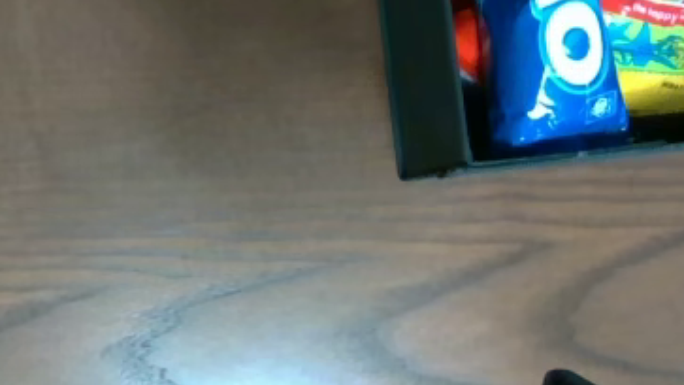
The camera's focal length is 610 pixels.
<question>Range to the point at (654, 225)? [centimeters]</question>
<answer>33.0 centimeters</answer>
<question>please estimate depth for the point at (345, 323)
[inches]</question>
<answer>11.9 inches</answer>
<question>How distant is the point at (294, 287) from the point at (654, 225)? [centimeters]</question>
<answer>18.2 centimeters</answer>
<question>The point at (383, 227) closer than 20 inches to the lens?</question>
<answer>yes</answer>
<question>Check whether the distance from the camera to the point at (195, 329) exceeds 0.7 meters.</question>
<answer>no</answer>
